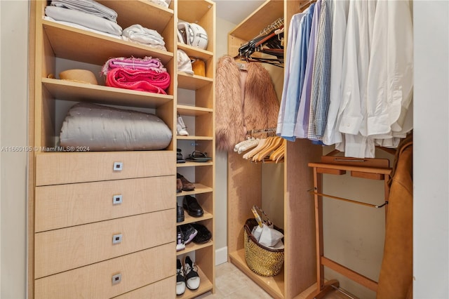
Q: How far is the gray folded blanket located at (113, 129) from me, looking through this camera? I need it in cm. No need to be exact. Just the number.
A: 107
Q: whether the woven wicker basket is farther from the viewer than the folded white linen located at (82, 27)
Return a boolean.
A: true
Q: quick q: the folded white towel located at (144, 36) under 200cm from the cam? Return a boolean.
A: true
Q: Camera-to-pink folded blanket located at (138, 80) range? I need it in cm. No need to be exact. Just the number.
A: 118
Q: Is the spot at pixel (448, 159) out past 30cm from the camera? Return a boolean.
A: true
